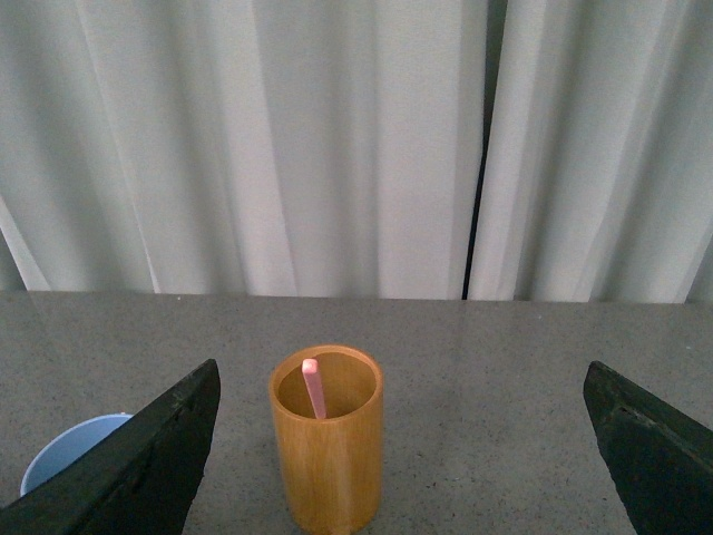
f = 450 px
Along the tool axis, the thin straight salmon-pink stick sits beyond the tool tip by 0.087 meters.
To line the gripper up with the orange-brown wood-grain cylindrical holder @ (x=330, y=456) in its own frame, it must move 0.184 meters down.
Lining my fingers up with the orange-brown wood-grain cylindrical holder takes a sideways move of 0.027 meters to the left.
The orange-brown wood-grain cylindrical holder lies ahead of the gripper tips, along the gripper axis, by 0.119 meters.
The left-right offset of the thin straight salmon-pink stick with respect to the end effector is 0.031 meters to the left.
